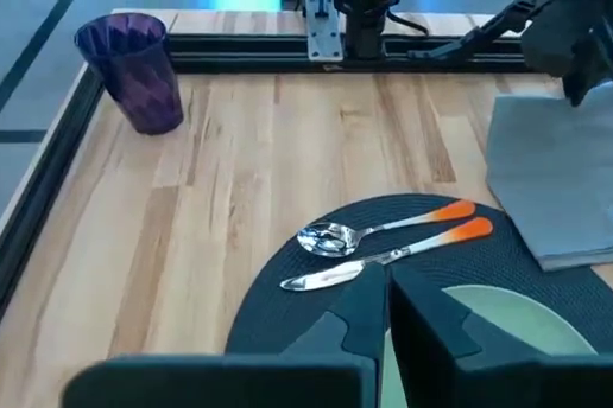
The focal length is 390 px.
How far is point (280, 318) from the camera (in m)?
0.34
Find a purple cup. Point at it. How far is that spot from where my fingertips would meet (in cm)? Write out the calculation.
Where the fingertips would meet: pixel (391, 284), depth ≈ 11.0 cm
Purple cup: pixel (131, 69), depth ≈ 38.5 cm
Ahead = object depth - fingertip depth = 38.5 - 11.0 = 27.5 cm
Right of the fingertips ≈ -23.7 cm
Down from the fingertips ≈ -16.8 cm
Straight-line distance = √(ahead² + right² + down²) = √(27.5² + (-23.7)² + (-16.8)²) = 40.0 cm
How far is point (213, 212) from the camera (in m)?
0.40
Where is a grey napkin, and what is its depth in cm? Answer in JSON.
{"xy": [579, 178], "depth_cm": 47.6}
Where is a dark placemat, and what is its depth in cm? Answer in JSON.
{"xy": [271, 311], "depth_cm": 34.4}
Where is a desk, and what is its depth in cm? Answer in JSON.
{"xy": [271, 155], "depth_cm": 45.0}
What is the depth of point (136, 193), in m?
0.40
